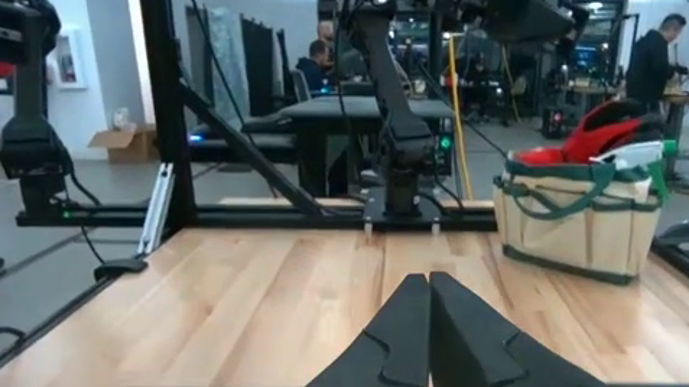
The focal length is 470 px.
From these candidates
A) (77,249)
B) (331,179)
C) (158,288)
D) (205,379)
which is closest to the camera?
(205,379)

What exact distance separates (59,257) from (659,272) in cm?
316.1

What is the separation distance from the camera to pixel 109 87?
5.627m

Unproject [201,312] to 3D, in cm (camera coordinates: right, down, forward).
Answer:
(-15.4, 13.0, 51.6)

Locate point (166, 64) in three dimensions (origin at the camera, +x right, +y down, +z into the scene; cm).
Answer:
(-26.1, -19.1, 72.2)

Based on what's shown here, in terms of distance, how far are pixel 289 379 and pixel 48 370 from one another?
21.4 cm

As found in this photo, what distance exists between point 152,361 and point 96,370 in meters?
0.045

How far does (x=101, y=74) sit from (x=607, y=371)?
611.2cm

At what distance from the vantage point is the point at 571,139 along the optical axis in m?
0.597

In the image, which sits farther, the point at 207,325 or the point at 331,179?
the point at 331,179

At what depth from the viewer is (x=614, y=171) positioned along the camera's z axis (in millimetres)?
511

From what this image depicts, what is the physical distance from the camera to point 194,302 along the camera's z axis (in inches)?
21.21

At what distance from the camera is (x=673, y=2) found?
482.2 centimetres

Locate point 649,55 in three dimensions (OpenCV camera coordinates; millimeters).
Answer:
(2796, -1269, 4089)

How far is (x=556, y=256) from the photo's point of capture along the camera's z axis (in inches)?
22.59

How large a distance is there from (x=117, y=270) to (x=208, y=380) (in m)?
0.290

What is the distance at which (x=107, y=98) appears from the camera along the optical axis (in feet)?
18.407

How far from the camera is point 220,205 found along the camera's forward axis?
837 mm

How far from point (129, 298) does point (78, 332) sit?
0.075 metres

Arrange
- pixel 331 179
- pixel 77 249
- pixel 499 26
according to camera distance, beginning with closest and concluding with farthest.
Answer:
pixel 499 26
pixel 331 179
pixel 77 249

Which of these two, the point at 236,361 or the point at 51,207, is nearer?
the point at 236,361

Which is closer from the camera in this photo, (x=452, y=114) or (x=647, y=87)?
(x=452, y=114)

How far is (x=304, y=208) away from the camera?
2.511 feet
